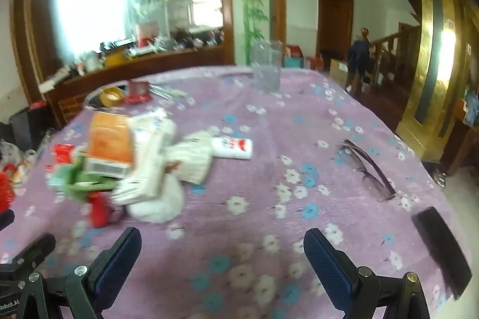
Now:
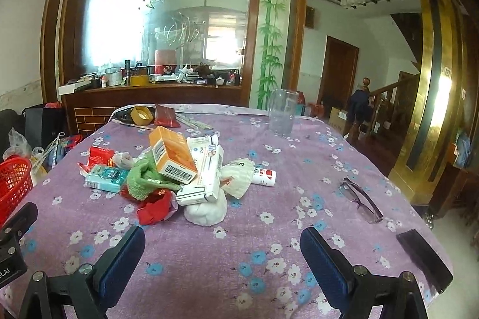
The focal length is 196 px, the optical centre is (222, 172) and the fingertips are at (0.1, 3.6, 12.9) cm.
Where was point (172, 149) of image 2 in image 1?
[103, 140]
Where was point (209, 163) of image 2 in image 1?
[151, 146]
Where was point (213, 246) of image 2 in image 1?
[165, 250]
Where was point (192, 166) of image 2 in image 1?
[127, 156]
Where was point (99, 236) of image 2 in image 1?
[61, 245]
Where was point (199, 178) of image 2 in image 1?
[138, 168]
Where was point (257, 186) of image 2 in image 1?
[229, 161]
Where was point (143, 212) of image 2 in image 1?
[94, 214]
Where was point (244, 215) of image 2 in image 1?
[208, 204]
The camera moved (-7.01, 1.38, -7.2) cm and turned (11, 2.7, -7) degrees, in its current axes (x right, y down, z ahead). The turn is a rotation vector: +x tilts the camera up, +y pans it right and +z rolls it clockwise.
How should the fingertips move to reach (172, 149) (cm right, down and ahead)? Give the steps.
Same point in image 1: (103, 140)
Lens distortion: too large to triangulate
Depth: about 24.8 cm
Right of the camera: about -6.5 cm
Down from the camera: about -2.9 cm
From the fingertips = (right, down, depth) - fingertips = (-6.5, -2.9, 24.8) - (0.1, 3.6, 12.9) = (-6.6, -6.5, 11.9) cm
Would closing now pinch that exact spot? no
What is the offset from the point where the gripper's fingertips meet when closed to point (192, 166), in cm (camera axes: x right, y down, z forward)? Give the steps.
Same point in image 1: (127, 156)
Lens distortion: too large to triangulate
Depth: about 25.2 cm
Right of the camera = (x - centre x) * depth / focal length = (192 - 222) * 25.2 / 196 = -3.9 cm
Down from the camera = (y - centre y) * depth / focal length = (166 - 172) * 25.2 / 196 = -0.8 cm
From the fingertips = (right, down, depth) - fingertips = (-3.9, -0.8, 25.2) - (0.1, 3.6, 12.9) = (-4.0, -4.4, 12.3) cm
Would closing now pinch that exact spot? no
